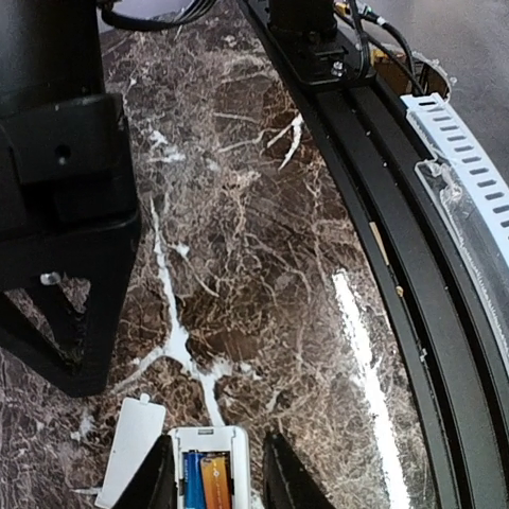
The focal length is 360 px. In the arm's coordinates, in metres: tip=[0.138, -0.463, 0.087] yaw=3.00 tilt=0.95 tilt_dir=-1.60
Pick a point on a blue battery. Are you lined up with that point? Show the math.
Blue battery: at (191, 458)
Going straight down, the gripper lands at: (239, 448)
Offset right in the picture ≈ -0.021 m
Offset up in the picture ≈ -0.004 m
Picture right, in the arm's axes = (cos(yaw), sin(yaw)) = (cos(3.00), sin(3.00)) = (-0.990, 0.141)
Picture up, in the arm's axes = (-sin(yaw), cos(yaw)) = (-0.141, -0.990)
Move = offset right × picture right + offset up × picture up = -0.021 × (-0.990, 0.141) + (-0.004) × (-0.141, -0.990) = (0.021, 0.001) m
Goal = tip + move = (0.138, -0.463) + (0.021, 0.001) = (0.159, -0.462) m
Length of the move = √(0.021² + 0.001²) = 0.021 m
Lined up (within 0.02 m)? 0.021 ≥ 0.02, so no
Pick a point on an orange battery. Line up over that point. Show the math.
Orange battery: at (214, 466)
Going straight down, the gripper lands at: (239, 448)
Offset right in the picture ≈ -0.010 m
Offset up in the picture ≈ -0.007 m
Picture right, in the arm's axes = (cos(yaw), sin(yaw)) = (cos(3.00), sin(3.00)) = (-0.990, 0.141)
Picture up, in the arm's axes = (-sin(yaw), cos(yaw)) = (-0.141, -0.990)
Move = offset right × picture right + offset up × picture up = -0.010 × (-0.990, 0.141) + (-0.007) × (-0.141, -0.990) = (0.011, 0.006) m
Goal = tip + move = (0.138, -0.463) + (0.011, 0.006) = (0.149, -0.457) m
Length of the move = √(0.011² + 0.006²) = 0.013 m
Lined up before the move (within 0.02 m)? 0.013 < 0.02, so yes
